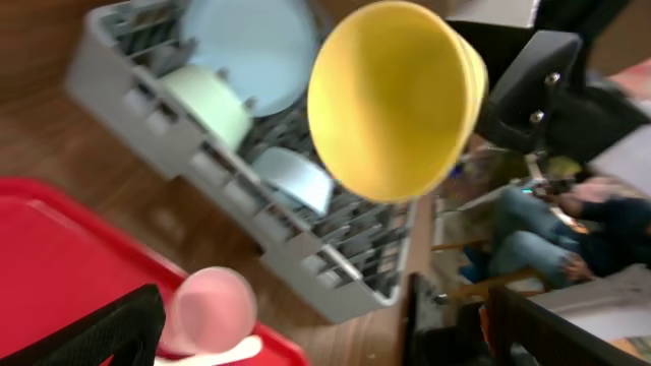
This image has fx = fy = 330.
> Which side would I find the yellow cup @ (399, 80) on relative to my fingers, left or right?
Right.
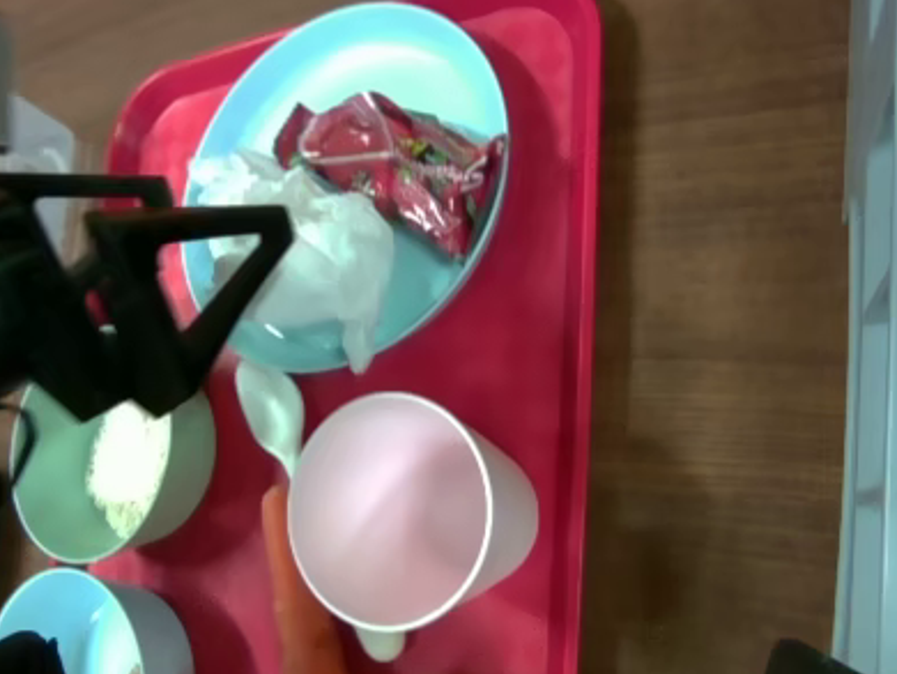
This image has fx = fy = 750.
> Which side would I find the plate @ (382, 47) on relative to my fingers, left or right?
Left.
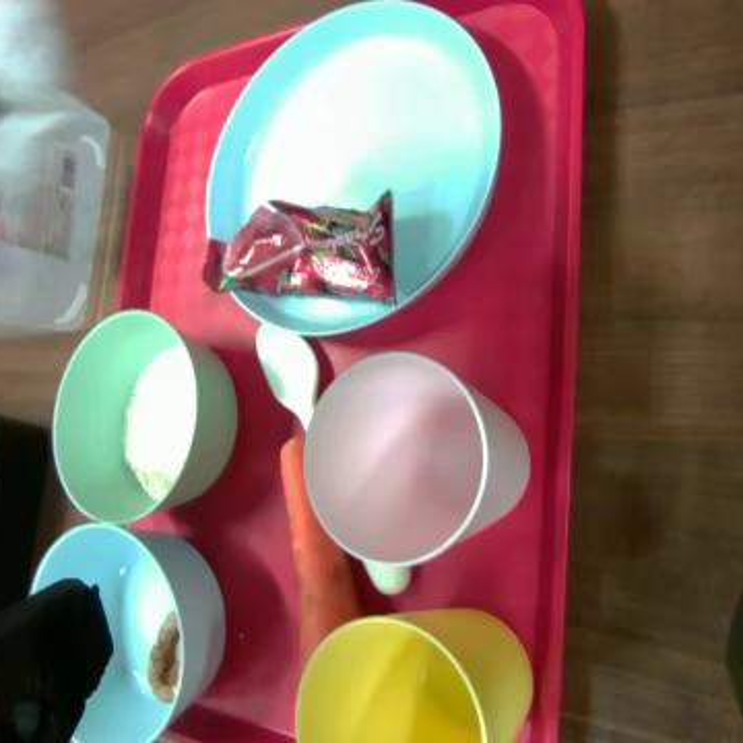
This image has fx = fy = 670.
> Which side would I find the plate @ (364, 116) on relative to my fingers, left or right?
Left.
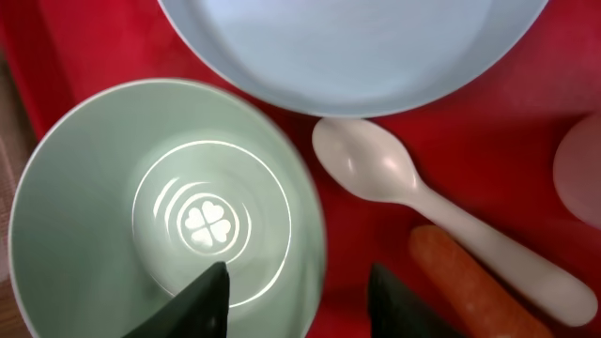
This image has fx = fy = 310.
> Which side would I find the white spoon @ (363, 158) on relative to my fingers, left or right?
Right.
